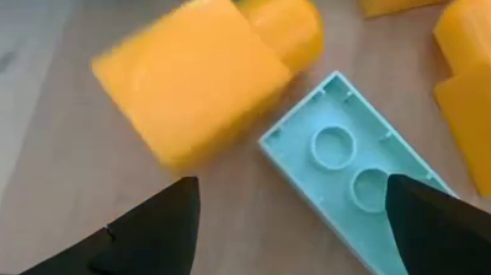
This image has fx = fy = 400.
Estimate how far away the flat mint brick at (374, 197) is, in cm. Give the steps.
True size ≈ 3.2 cm
Endpoints: (335, 233), (419, 157)
Size in the image = √((419 − 335)² + (233 − 157)²) = 113 px
Distance = focal length × true size ÷ size in the image = 400 × 3.2 ÷ 113 = 11.3 cm
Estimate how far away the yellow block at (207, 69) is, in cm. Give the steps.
True size ≈ 5.6 cm
Endpoints: (131, 122), (308, 1)
Size in the image = √((308 − 131)² + (122 − 1)²) = 214 px
Distance = focal length × true size ÷ size in the image = 400 × 5.6 ÷ 214 = 10.5 cm
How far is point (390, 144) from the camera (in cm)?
11.6
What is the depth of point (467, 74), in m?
0.110
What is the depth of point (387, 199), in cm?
10.8
